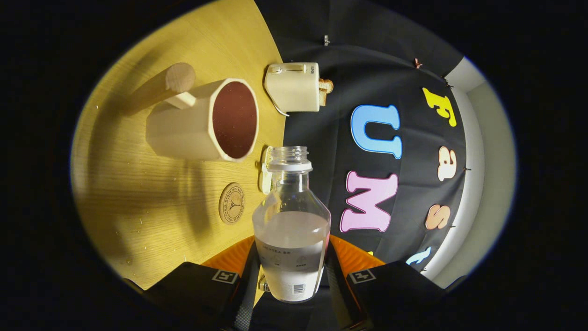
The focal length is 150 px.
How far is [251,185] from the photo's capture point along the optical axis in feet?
1.110

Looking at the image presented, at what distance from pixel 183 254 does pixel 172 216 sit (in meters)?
0.062

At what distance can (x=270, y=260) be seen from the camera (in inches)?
3.70

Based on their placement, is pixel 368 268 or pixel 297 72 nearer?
pixel 368 268

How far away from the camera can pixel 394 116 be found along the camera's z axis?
2.256 feet

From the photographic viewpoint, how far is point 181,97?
7.2 centimetres

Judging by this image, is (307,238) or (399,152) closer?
(307,238)

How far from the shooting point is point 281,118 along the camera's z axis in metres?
0.612

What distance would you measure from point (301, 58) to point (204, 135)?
1047 millimetres

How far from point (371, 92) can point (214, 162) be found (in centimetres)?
88.6

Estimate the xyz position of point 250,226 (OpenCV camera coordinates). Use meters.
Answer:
(-0.102, 0.162, 0.324)

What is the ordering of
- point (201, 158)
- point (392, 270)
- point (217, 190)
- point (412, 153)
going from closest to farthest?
point (392, 270) → point (201, 158) → point (217, 190) → point (412, 153)

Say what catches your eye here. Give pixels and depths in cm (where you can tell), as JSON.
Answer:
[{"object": "clear bottle", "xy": [292, 231]}, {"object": "big cream cup", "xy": [203, 121], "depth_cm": 8.2}, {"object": "cream toaster", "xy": [293, 86], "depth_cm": 37.8}, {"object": "black cloth wall", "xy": [390, 67]}, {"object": "round wooden coaster", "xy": [231, 203], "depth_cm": 24.9}, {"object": "wooden table", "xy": [133, 194]}]

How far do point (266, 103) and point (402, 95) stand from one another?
0.842 meters

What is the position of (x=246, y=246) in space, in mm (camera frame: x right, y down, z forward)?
(-41, 79, 109)

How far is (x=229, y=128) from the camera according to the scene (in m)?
0.143

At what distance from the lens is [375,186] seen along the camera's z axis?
687 mm

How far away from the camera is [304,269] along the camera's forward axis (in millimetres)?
92
